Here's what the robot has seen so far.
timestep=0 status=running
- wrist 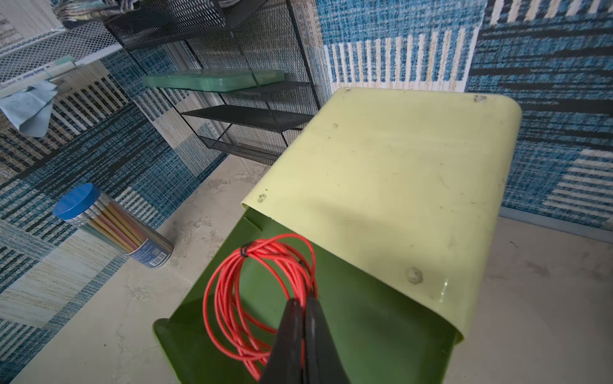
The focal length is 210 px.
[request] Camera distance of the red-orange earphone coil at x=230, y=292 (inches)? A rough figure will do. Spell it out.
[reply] five inches
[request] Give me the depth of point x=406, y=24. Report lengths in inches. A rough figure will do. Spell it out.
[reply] eleven inches
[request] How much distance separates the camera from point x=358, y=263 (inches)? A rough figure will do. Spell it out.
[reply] six inches
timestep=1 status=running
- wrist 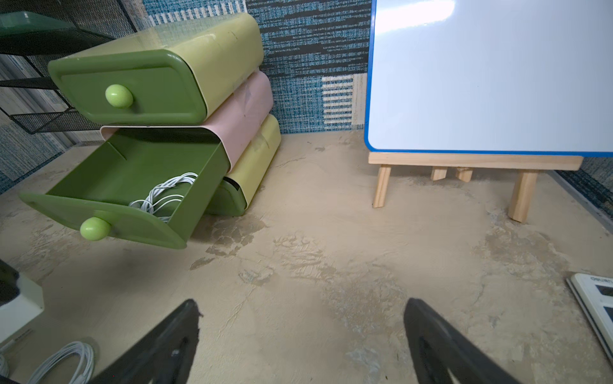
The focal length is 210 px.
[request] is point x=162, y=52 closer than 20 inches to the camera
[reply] yes
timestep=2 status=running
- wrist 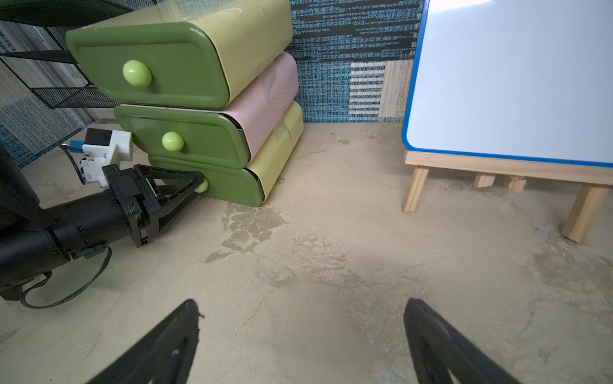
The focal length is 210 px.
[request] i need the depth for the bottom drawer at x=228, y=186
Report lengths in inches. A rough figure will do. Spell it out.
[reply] thirteen inches
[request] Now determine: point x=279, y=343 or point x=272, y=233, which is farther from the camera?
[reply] point x=272, y=233
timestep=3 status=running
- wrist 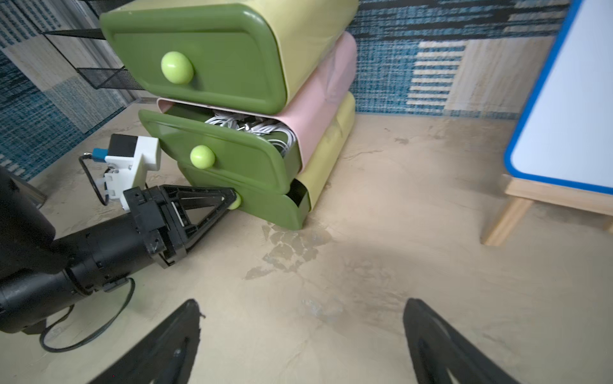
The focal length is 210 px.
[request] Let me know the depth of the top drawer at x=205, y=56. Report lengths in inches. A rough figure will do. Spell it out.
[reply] seven inches
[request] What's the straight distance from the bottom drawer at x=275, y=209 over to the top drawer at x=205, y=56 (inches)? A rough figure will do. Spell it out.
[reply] six inches
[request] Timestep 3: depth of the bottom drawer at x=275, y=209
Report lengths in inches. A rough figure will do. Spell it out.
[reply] eleven inches
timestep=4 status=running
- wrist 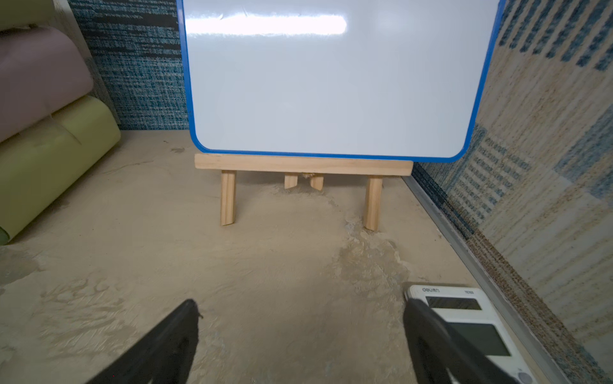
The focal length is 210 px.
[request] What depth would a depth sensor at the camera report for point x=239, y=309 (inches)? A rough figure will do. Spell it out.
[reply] eight inches
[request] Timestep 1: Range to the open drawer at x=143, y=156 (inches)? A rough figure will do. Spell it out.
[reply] fourteen inches
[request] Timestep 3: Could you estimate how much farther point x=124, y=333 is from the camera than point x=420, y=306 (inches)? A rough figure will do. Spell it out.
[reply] six inches
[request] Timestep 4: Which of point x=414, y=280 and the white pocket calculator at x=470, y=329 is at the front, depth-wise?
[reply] the white pocket calculator at x=470, y=329
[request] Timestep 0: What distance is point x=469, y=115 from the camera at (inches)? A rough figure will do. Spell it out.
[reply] seven inches
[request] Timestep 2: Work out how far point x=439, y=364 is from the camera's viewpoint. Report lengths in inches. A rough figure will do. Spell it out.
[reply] three inches
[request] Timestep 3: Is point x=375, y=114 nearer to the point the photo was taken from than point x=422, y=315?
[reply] no
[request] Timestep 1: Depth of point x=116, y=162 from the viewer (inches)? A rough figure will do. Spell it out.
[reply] thirteen inches
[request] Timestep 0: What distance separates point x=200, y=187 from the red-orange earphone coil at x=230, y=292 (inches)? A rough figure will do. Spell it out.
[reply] twenty-four inches
